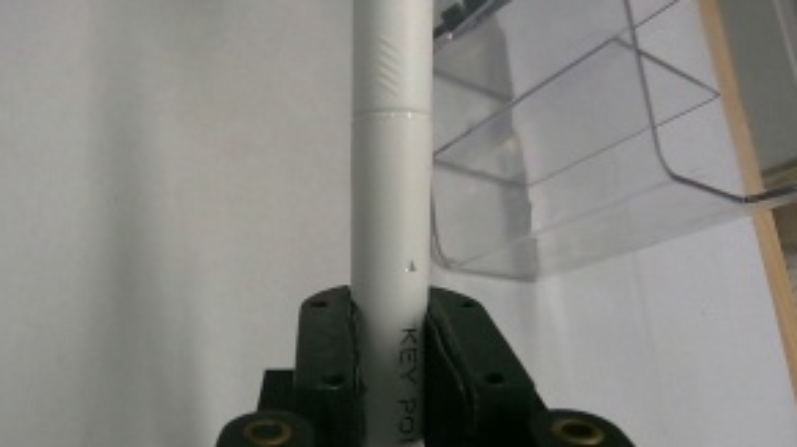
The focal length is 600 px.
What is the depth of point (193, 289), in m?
0.17
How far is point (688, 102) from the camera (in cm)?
19.4
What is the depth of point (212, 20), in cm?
19.0
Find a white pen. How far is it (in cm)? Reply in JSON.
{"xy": [390, 135], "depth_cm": 8.4}
